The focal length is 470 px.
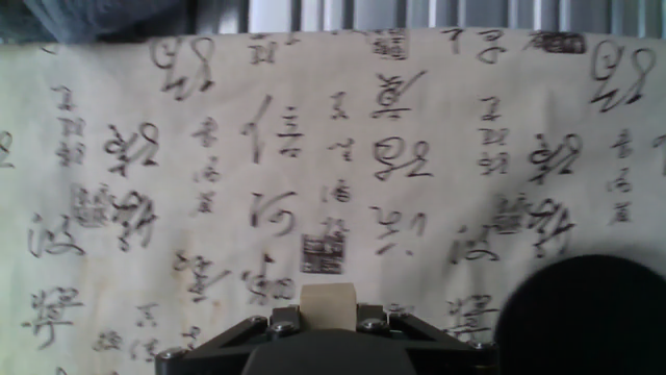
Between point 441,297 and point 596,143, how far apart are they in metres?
0.158

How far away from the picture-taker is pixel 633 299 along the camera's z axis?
325 millimetres

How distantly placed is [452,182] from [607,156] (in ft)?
0.373

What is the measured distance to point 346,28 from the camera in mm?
358

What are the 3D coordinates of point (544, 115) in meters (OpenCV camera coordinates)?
(0.148, -0.048, 0.336)

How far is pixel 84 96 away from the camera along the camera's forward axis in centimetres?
34.1

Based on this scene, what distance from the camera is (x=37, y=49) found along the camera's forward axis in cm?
33.2

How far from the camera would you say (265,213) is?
0.345 meters

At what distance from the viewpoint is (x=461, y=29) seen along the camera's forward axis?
1.098ft

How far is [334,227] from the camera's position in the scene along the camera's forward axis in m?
0.344

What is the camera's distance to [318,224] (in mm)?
344

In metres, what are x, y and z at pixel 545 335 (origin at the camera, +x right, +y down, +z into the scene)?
(0.143, 0.104, 0.323)

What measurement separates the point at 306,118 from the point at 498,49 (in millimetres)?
145

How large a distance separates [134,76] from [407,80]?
0.642 feet

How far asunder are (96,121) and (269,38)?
0.460 feet

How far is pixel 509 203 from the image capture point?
34.1 centimetres

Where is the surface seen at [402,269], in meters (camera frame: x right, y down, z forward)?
(0.048, 0.062, 0.341)

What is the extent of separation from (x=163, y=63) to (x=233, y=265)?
0.502 feet
